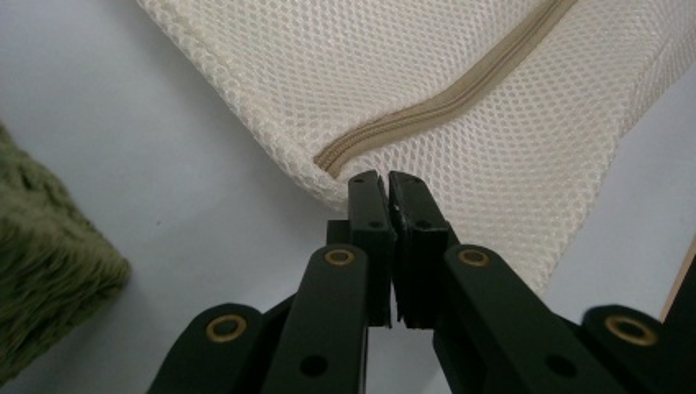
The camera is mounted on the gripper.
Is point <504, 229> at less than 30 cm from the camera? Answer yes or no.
yes

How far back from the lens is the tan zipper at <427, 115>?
Roughly 16 cm.

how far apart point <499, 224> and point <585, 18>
Somewhere around 14 cm.

